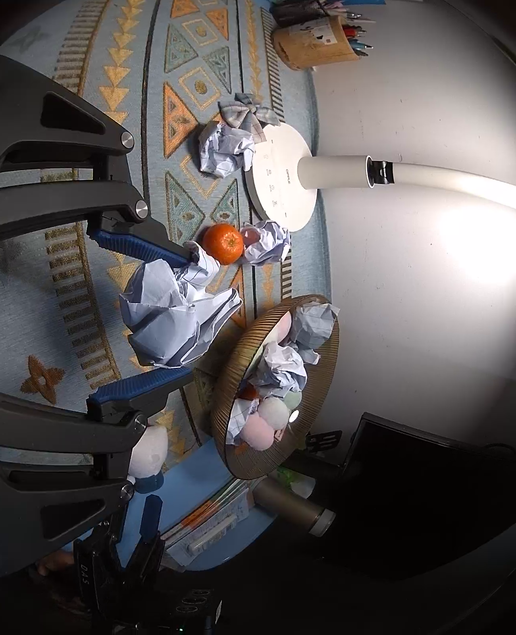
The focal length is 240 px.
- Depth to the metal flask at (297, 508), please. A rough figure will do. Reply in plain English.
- Seen from the camera, the metal flask at (297, 508) lies at a depth of 40 centimetres.
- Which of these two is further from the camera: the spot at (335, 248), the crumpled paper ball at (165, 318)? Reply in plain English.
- As for the spot at (335, 248) and the crumpled paper ball at (165, 318), the farther away is the spot at (335, 248).
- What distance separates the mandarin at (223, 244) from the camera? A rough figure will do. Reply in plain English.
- Relative to the camera, the mandarin at (223, 244) sits at a depth of 22 centimetres.
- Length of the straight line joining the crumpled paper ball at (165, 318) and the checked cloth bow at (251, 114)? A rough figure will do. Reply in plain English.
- The crumpled paper ball at (165, 318) and the checked cloth bow at (251, 114) sit about 25 centimetres from each other.
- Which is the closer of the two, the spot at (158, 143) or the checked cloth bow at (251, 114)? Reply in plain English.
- Depth-wise, of the spot at (158, 143) and the checked cloth bow at (251, 114), the nearer is the spot at (158, 143).
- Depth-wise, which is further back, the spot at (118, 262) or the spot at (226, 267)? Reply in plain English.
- Of the two, the spot at (118, 262) and the spot at (226, 267), the farther is the spot at (226, 267).
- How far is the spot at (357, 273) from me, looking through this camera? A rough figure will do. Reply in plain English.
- From the lens, the spot at (357, 273) is about 38 centimetres away.
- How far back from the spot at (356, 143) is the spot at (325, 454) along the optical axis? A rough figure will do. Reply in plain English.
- The range offset of the spot at (325, 454) beyond the spot at (356, 143) is 23 centimetres.
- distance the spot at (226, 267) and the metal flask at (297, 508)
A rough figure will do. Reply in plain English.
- As the crow flies, the spot at (226, 267) to the metal flask at (297, 508) is 51 centimetres.
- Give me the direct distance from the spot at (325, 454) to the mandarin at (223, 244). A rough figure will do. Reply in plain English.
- The 3D distance between the spot at (325, 454) and the mandarin at (223, 244) comes to 56 centimetres.
